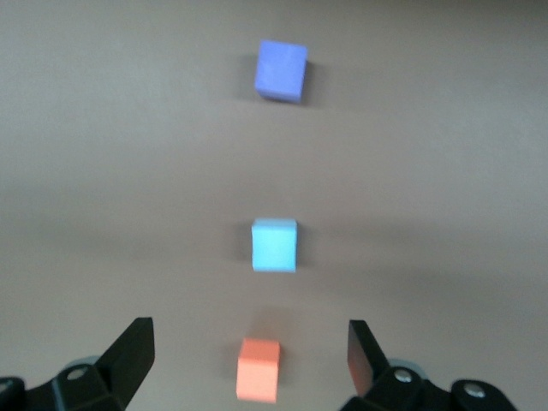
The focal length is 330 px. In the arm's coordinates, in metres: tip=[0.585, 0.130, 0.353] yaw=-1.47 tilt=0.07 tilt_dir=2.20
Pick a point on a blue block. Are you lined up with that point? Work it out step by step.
Blue block: at (274, 245)
Spot straight below the gripper: (279, 211)
Offset right in the picture ≈ -0.007 m
Offset up in the picture ≈ -0.040 m
Picture right, in the arm's axes = (cos(yaw), sin(yaw)) = (cos(-1.47), sin(-1.47)) = (0.101, -0.995)
Picture up, in the arm's axes = (-sin(yaw), cos(yaw)) = (0.995, 0.101)
Move = offset right × picture right + offset up × picture up = -0.007 × (0.101, -0.995) + (-0.040) × (0.995, 0.101) = (-0.041, 0.003) m
New position = tip + move = (0.585, 0.130) + (-0.041, 0.003) = (0.544, 0.133) m
Length of the move = √((-0.041)² + 0.003²) = 0.041 m
Lined up (within 0.02 m)? 0.041 ≥ 0.02, so no
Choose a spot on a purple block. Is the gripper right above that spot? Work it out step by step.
Purple block: at (281, 70)
Spot straight below the gripper: (279, 211)
Offset right in the picture ≈ 0.006 m
Offset up in the picture ≈ 0.191 m
Picture right, in the arm's axes = (cos(yaw), sin(yaw)) = (cos(-1.47), sin(-1.47)) = (0.101, -0.995)
Picture up, in the arm's axes = (-sin(yaw), cos(yaw)) = (0.995, 0.101)
Move = offset right × picture right + offset up × picture up = 0.006 × (0.101, -0.995) + 0.191 × (0.995, 0.101) = (0.191, 0.013) m
New position = tip + move = (0.585, 0.130) + (0.191, 0.013) = (0.776, 0.143) m
Length of the move = √(0.191² + 0.013²) = 0.191 m
Lined up (within 0.02 m)? 0.191 ≥ 0.02, so no
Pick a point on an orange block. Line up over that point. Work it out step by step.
Orange block: at (258, 380)
Spot straight below the gripper: (279, 211)
Offset right in the picture ≈ -0.035 m
Offset up in the picture ≈ -0.252 m
Picture right, in the arm's axes = (cos(yaw), sin(yaw)) = (cos(-1.47), sin(-1.47)) = (0.101, -0.995)
Picture up, in the arm's axes = (-sin(yaw), cos(yaw)) = (0.995, 0.101)
Move = offset right × picture right + offset up × picture up = -0.035 × (0.101, -0.995) + (-0.252) × (0.995, 0.101) = (-0.254, 0.009) m
New position = tip + move = (0.585, 0.130) + (-0.254, 0.009) = (0.331, 0.139) m
Length of the move = √((-0.254)² + 0.009²) = 0.254 m
Lined up to begin with (within 0.02 m)? 0.254 ≥ 0.02, so no
